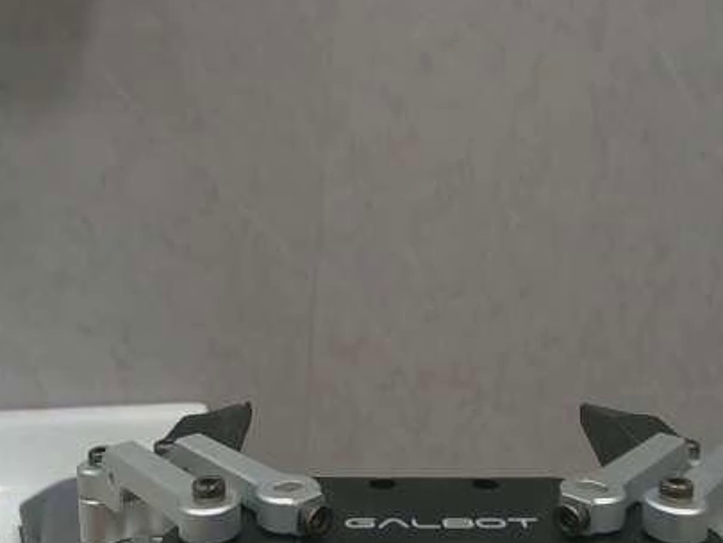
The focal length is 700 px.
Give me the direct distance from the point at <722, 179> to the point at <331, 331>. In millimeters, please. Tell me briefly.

Around 415mm, point to point.

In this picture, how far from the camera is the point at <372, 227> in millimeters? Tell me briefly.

Roughly 606mm.

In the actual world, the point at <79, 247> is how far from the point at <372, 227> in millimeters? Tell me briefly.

About 238mm.

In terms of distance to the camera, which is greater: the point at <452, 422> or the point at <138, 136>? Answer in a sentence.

The point at <452, 422> is the farther one.

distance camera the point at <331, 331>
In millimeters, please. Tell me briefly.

Estimated at 624mm.

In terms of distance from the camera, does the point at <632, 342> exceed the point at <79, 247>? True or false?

True

